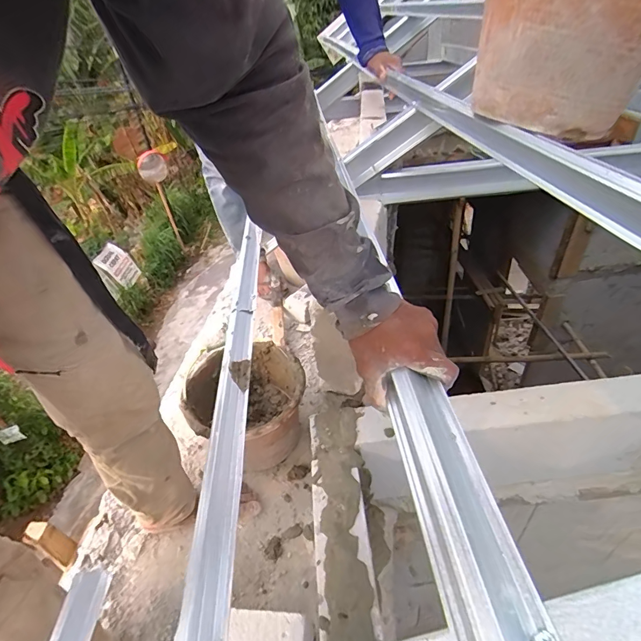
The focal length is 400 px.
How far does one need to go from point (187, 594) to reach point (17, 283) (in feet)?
1.125

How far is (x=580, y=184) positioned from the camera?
37.3 cm

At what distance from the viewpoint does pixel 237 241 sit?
138.2 cm

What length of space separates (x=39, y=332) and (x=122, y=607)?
22.52 inches

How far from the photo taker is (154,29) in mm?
202

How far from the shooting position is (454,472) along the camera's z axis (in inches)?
11.14

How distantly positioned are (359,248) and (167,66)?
197mm

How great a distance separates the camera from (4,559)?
0.460 m

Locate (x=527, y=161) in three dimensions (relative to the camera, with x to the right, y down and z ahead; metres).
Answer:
(0.245, -0.188, 0.469)

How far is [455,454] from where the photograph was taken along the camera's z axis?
0.967 feet

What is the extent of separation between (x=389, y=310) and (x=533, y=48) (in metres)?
0.355

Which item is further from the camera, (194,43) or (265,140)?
(265,140)

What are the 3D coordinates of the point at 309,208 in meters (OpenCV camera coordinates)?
(-0.009, -0.093, 0.333)

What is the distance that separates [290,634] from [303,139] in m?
0.661

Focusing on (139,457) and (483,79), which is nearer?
(483,79)

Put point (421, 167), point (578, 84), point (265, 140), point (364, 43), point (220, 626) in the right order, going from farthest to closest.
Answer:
point (364, 43) → point (421, 167) → point (578, 84) → point (220, 626) → point (265, 140)

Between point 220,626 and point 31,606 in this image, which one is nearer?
point 220,626

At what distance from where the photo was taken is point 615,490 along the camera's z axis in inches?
29.67

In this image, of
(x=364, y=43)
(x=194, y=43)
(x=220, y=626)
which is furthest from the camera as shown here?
(x=364, y=43)

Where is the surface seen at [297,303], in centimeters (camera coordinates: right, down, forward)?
(-7.1, -5.4, 126.0)

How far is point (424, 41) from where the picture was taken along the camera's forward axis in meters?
2.200

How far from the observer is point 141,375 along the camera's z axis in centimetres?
53.6

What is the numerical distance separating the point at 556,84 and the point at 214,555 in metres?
0.627
